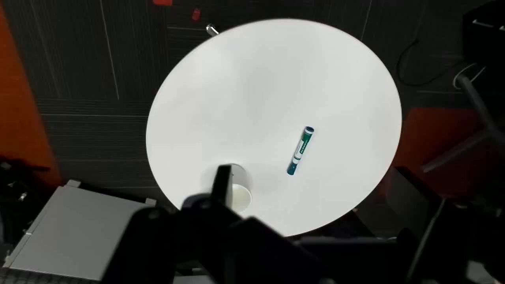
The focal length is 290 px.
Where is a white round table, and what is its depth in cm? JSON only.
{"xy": [268, 75], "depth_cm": 58.5}
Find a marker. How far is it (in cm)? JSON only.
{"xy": [301, 150], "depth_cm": 68.2}
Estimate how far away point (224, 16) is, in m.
1.206
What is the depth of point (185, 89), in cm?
58.2
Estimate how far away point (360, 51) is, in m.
0.579
